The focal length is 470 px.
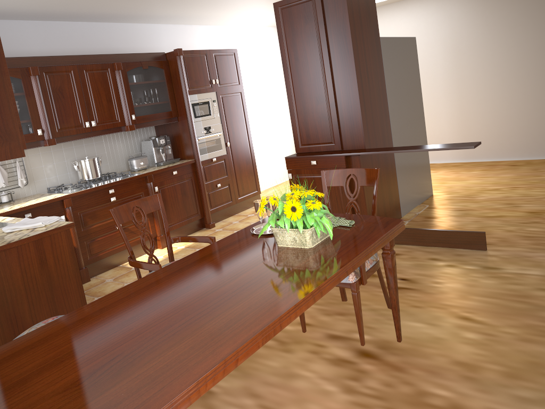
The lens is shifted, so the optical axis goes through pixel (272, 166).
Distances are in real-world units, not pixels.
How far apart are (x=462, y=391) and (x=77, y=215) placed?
11.2 ft

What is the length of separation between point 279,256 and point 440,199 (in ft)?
12.1

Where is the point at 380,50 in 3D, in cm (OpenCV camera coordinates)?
(100, -108, 437)

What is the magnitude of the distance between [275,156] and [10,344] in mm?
6112

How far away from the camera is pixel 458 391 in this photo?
6.71ft

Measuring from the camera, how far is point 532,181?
523 cm

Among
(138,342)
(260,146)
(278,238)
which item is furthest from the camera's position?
(260,146)

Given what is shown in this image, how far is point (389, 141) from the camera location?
14.6 feet

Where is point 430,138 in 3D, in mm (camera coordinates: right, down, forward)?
(2395, -425, 7116)

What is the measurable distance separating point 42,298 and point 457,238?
290 cm

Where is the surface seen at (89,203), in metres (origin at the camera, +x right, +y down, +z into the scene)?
(-1.68, 0.34, 4.31)

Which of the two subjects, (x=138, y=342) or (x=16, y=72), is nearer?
(x=138, y=342)

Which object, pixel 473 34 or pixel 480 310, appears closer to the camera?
pixel 480 310

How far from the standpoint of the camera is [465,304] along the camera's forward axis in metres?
2.77

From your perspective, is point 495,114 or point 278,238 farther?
point 495,114

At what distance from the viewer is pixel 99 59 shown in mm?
4587

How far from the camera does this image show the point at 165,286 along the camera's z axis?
1.72m

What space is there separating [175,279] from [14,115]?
1558 millimetres

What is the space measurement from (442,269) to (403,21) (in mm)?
4726

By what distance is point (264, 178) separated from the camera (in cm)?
721

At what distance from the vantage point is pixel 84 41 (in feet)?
16.2

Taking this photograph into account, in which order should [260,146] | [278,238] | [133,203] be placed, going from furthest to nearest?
[260,146] > [133,203] > [278,238]

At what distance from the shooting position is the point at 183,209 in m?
5.18
